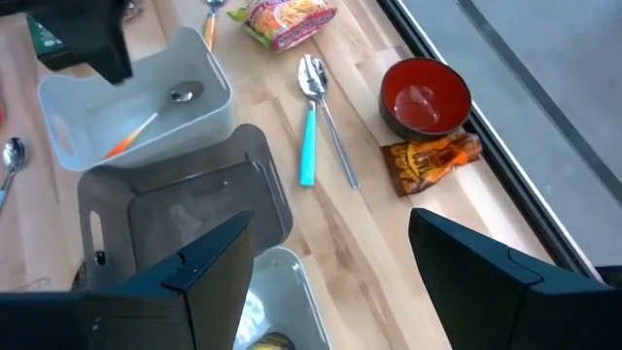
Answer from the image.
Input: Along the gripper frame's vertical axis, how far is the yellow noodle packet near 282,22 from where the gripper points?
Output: 96 millimetres up
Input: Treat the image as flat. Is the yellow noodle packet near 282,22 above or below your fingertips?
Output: above
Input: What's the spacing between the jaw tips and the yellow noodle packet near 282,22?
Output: 403 millimetres
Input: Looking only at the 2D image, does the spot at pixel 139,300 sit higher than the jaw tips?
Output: no
